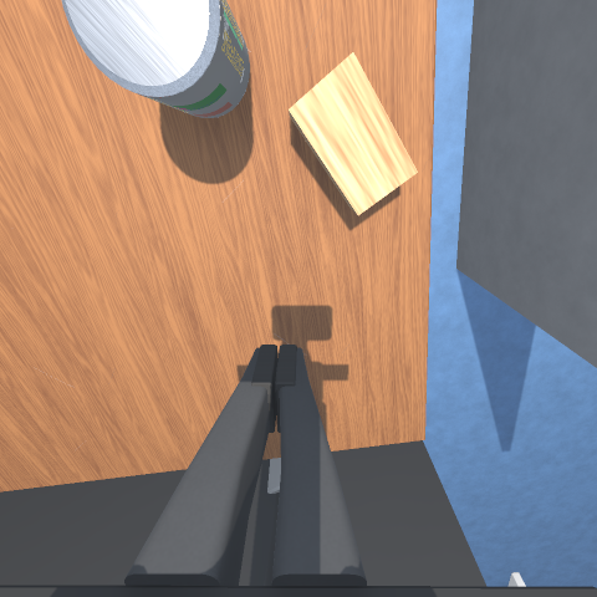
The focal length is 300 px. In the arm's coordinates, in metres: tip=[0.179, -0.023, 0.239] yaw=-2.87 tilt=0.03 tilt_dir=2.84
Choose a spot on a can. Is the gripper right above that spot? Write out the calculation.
Can: pixel (167, 50)
Where the gripper would land: (290, 237)
Error right in the image ≈ -0.055 m
Error up in the image ≈ 0.121 m
Image right, in the arm's axes = (cos(yaw), sin(yaw)) = (cos(-2.87), sin(-2.87)) = (-0.963, -0.268)
Image up, in the arm's axes = (-sin(yaw), cos(yaw)) = (0.268, -0.963)
Move = error right · image right + error up · image up = -0.055 · (-0.963, -0.268) + 0.121 · (0.268, -0.963) = (0.085, -0.102) m
Target = tip + move = (0.179, -0.023) + (0.085, -0.102) = (0.264, -0.125) m
Length of the move = √(0.085² + (-0.102)²) = 0.133 m
Lined up (within 0.02 m)? 0.133 ≥ 0.02, so no
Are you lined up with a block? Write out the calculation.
Block: pixel (352, 136)
Where the gripper would land: (290, 237)
Error right in the image ≈ 0.049 m
Error up in the image ≈ 0.087 m
Image right, in the arm's axes = (cos(yaw), sin(yaw)) = (cos(-2.87), sin(-2.87)) = (-0.963, -0.268)
Image up, in the arm's axes = (-sin(yaw), cos(yaw)) = (0.268, -0.963)
Move = error right · image right + error up · image up = 0.049 · (-0.963, -0.268) + 0.087 · (0.268, -0.963) = (-0.024, -0.097) m
Target = tip + move = (0.179, -0.023) + (-0.024, -0.097) = (0.155, -0.120) m
Length of the move = √((-0.024)² + (-0.097)²) = 0.100 m
Lined up (within 0.02 m)? 0.100 ≥ 0.02, so no
